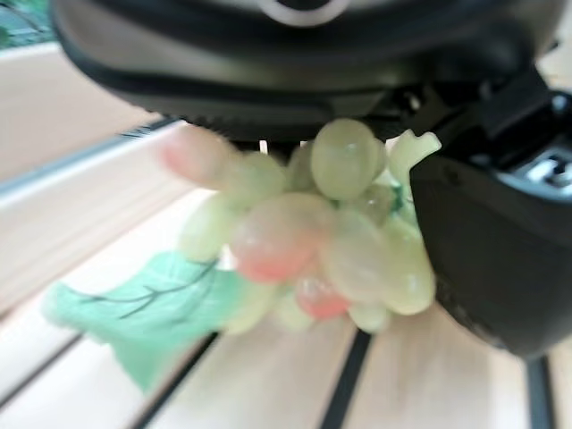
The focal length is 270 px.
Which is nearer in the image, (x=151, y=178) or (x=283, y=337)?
(x=283, y=337)

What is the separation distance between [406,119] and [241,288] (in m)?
0.090

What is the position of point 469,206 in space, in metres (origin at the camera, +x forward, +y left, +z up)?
(0.056, -0.035, 0.004)

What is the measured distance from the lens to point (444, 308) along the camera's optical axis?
8.9 cm

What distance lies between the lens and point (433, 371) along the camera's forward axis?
0.375 ft

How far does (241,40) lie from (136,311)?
0.121m

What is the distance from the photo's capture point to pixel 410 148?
0.077 meters

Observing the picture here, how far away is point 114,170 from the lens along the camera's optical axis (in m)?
0.137

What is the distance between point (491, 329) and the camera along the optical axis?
0.069 metres

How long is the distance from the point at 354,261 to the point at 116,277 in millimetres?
148

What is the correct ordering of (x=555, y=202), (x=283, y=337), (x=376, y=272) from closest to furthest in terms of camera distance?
1. (x=555, y=202)
2. (x=376, y=272)
3. (x=283, y=337)

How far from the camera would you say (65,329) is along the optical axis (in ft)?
0.442

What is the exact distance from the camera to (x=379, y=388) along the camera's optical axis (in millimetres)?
112

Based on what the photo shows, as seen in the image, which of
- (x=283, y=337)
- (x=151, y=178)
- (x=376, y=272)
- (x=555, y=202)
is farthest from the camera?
(x=151, y=178)

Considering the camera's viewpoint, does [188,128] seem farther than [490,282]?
Yes

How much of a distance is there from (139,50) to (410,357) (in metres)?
0.137

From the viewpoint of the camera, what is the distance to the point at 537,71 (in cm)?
4.7

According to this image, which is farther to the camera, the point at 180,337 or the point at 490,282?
the point at 180,337

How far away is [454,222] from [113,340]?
138mm

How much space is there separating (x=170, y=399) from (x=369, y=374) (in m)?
0.085

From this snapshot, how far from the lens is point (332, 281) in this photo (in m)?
0.101

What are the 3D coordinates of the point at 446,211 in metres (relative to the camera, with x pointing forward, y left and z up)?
(0.062, -0.034, 0.003)

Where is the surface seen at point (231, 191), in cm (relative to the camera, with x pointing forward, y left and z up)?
(10.6, 2.6, 1.3)
